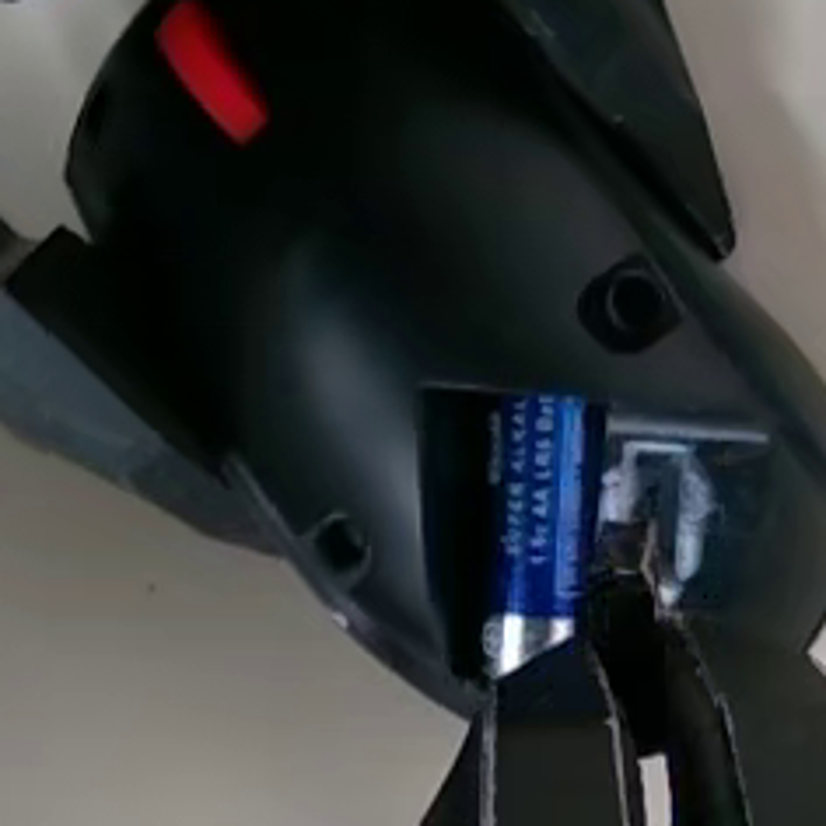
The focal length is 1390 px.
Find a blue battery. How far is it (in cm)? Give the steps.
Pixel: (547, 442)
Edge pixels: (499, 535), (590, 539)
Span in pixels = √((590 − 499)² + (539 − 535)²) = 91 px
Physical span ≈ 1.0 cm
Depth = focal length × physical span ÷ span in pixels = 1390 × 1.0 ÷ 91 = 15.3 cm
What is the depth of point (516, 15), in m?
0.14
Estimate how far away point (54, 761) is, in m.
0.21
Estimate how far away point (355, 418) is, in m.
0.15
